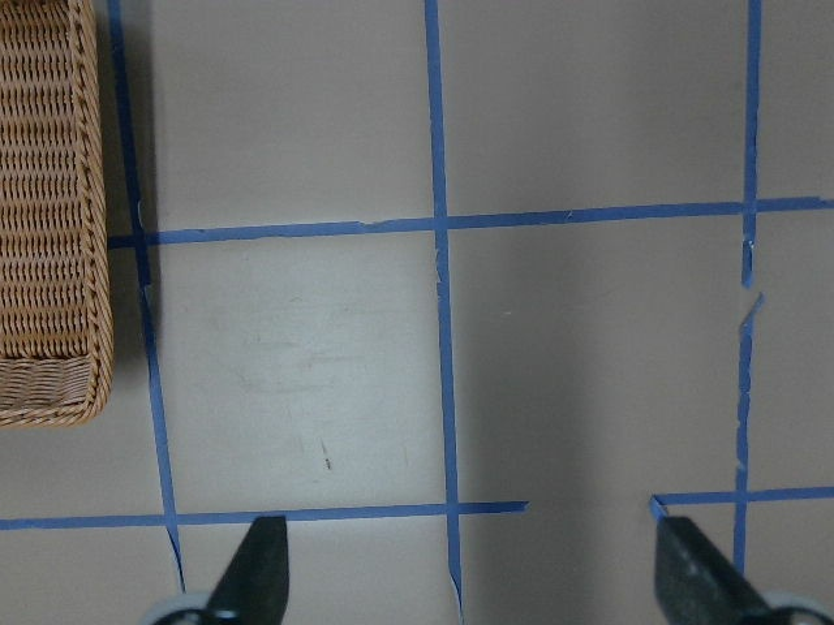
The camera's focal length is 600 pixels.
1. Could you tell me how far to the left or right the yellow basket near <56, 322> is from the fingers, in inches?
11.8 inches left
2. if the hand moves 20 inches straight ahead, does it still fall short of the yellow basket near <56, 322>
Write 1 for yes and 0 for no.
0
